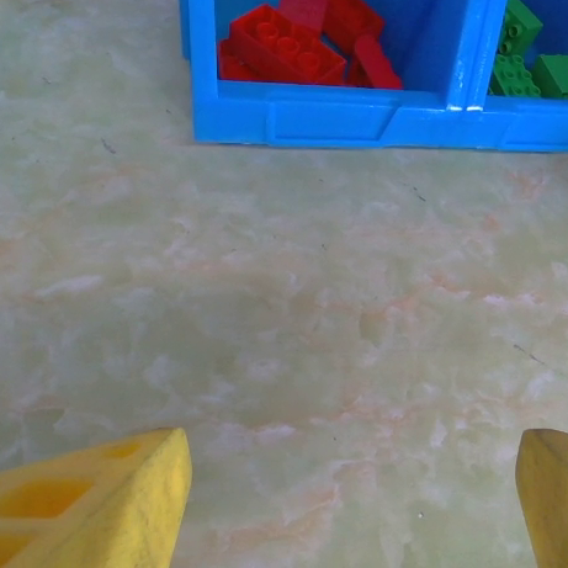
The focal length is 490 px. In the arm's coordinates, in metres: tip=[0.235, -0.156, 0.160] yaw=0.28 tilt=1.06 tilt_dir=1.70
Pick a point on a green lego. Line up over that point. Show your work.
Green lego: pixel (559, 75)
Spot straight below the gripper: (268, 494)
Offset right in the picture ≈ 0.183 m
Offset up in the picture ≈ 0.290 m
Picture right, in the arm's axes = (cos(yaw), sin(yaw)) = (cos(0.28), sin(0.28)) = (0.961, 0.276)
Picture up, in the arm's axes = (-sin(yaw), cos(yaw)) = (-0.276, 0.961)
Move = offset right * picture right + offset up * picture up = 0.183 * (0.961, 0.276) + 0.290 * (-0.276, 0.961) = (0.096, 0.329) m
Goal = tip + move = (0.235, -0.156) + (0.096, 0.329) = (0.331, 0.173) m
Length of the move = sqrt(0.096^2 + 0.329^2) = 0.343 m
Lined up before moving (within 0.02 m)? 0.343 >= 0.02, so no
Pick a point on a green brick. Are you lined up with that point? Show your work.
Green brick: pixel (510, 80)
Spot straight below the gripper: (268, 494)
Offset right in the picture ≈ 0.148 m
Offset up in the picture ≈ 0.285 m
Picture right, in the arm's axes = (cos(yaw), sin(yaw)) = (cos(0.28), sin(0.28)) = (0.961, 0.276)
Picture up, in the arm's axes = (-sin(yaw), cos(yaw)) = (-0.276, 0.961)
Move = offset right * picture right + offset up * picture up = 0.148 * (0.961, 0.276) + 0.285 * (-0.276, 0.961) = (0.064, 0.315) m
Goal = tip + move = (0.235, -0.156) + (0.064, 0.315) = (0.299, 0.159) m
Length of the move = sqrt(0.064^2 + 0.315^2) = 0.321 m
Lined up (within 0.02 m)? 0.321 >= 0.02, so no
